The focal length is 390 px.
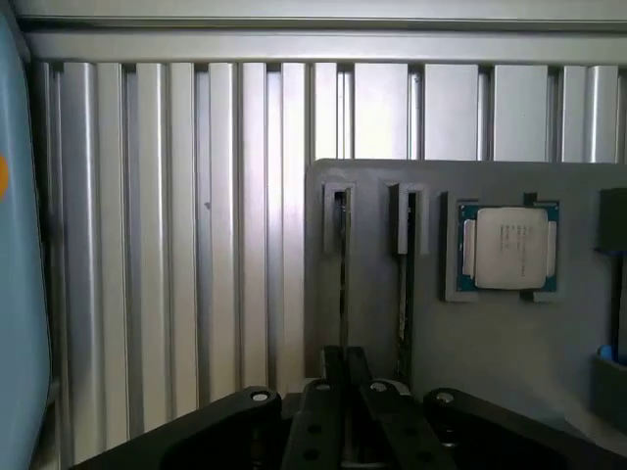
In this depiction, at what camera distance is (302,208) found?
21.6 cm

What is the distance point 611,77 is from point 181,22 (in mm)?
244

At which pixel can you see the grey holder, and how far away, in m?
(490, 362), 0.215 m

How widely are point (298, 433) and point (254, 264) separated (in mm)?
141

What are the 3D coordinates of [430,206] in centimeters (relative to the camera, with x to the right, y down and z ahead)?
(6.4, -1.8, 20.9)

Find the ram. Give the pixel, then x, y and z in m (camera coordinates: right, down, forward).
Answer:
[343, 274], at (0.017, 0.019, 0.212)

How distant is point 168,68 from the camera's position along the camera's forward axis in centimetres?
21.4

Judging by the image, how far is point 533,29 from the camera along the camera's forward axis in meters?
0.22

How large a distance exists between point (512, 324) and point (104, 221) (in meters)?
0.24

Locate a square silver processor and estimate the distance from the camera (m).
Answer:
[509,247], 0.198 m

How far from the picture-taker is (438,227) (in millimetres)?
210

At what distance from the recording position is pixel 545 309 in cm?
21.4

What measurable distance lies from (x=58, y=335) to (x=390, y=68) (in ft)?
0.79

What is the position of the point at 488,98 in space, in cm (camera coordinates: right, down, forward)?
(10.0, -8.0, 21.8)

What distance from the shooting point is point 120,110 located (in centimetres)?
21.4

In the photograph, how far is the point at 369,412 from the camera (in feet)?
0.31

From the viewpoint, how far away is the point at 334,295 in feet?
0.70
